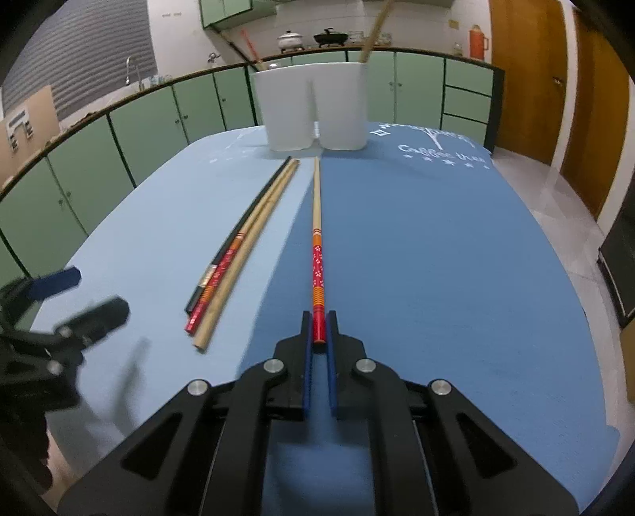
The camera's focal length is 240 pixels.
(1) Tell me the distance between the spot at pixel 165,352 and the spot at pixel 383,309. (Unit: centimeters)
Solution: approx 13.6 centimeters
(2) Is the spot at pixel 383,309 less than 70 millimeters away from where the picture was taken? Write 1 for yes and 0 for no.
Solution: 0
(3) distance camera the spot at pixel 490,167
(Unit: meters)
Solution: Its depth is about 0.261 meters.
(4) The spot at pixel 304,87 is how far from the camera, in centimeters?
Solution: Around 25.0 centimeters.
